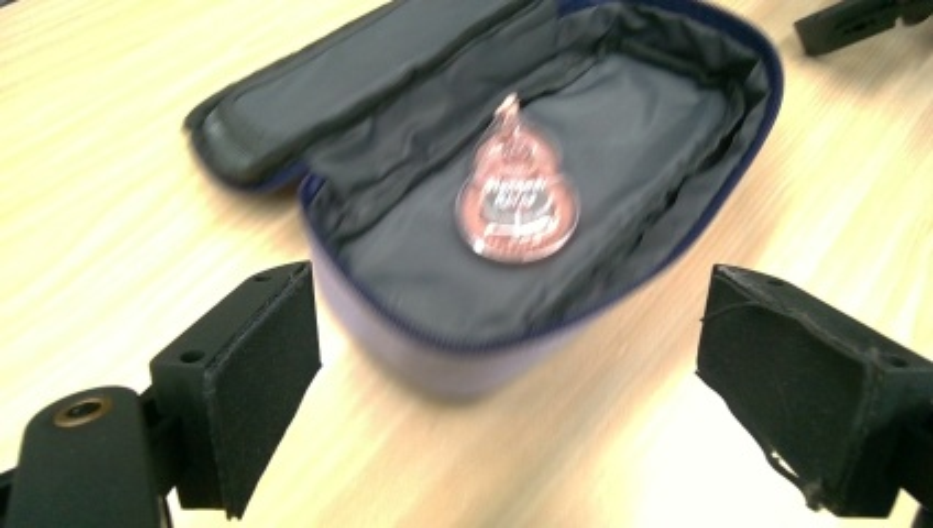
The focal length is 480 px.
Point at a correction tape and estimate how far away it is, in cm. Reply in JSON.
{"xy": [516, 201], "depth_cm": 21.7}
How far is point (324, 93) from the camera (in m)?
0.239
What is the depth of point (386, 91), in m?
0.221
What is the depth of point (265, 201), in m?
0.232
